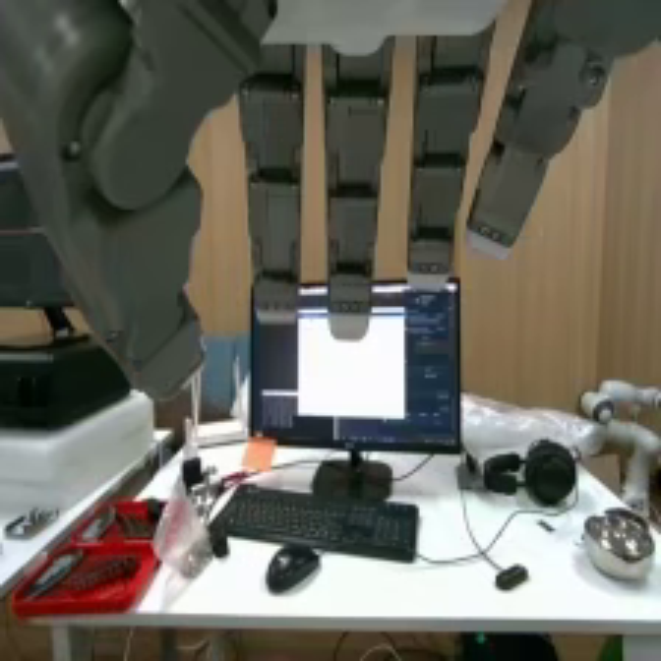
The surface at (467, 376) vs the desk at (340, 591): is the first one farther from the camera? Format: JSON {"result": true}
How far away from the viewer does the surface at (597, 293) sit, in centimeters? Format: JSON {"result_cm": 250.7}
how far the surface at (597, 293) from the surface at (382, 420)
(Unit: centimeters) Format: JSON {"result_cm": 215.4}
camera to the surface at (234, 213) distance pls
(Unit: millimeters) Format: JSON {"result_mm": 2846}
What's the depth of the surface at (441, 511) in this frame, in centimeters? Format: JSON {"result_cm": 92.7}
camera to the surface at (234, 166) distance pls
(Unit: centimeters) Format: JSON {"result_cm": 283.1}
